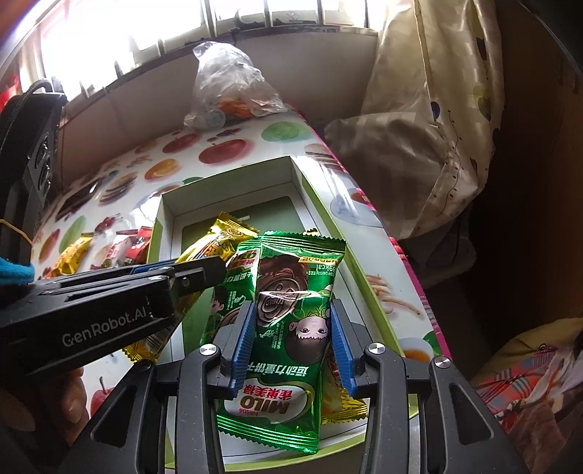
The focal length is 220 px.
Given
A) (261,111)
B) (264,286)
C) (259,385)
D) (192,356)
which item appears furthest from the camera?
(261,111)

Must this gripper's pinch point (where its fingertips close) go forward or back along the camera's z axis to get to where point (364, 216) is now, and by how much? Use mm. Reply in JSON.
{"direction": "forward", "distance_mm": 79}

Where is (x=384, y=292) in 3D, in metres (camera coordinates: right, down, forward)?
(0.072, 0.034, 0.158)

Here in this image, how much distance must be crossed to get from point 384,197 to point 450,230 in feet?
0.722

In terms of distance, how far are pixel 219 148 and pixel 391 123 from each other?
378mm

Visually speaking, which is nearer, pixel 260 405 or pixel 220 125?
pixel 260 405

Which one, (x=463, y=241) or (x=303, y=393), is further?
(x=463, y=241)

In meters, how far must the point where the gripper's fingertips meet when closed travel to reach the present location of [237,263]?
0.051

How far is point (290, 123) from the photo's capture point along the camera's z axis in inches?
14.94

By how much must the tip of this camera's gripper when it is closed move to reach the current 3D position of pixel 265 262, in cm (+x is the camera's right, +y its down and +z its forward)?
(-1.6, -2.8, 0.7)

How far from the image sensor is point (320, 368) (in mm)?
99

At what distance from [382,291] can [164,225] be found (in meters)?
0.210

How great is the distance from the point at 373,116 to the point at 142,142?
62.8 cm

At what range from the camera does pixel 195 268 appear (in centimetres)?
12.0

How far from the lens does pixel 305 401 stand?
9.0cm

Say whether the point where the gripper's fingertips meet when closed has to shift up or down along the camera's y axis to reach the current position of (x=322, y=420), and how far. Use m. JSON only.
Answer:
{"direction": "down", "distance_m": 0.060}

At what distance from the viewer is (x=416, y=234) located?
0.442m

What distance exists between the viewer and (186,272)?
0.112m

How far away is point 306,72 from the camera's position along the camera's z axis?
1.503 ft

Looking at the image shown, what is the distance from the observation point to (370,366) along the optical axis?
72 millimetres

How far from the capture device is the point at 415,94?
1.351 feet

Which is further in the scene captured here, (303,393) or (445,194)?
(445,194)

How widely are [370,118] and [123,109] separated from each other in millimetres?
667

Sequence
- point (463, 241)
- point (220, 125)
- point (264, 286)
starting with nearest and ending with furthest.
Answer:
point (264, 286) → point (220, 125) → point (463, 241)

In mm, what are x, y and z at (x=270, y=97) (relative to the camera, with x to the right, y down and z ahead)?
(-39, -298, 372)

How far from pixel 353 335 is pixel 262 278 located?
2.51 inches

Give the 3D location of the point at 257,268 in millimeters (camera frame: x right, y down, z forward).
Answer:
(-20, 12, 136)
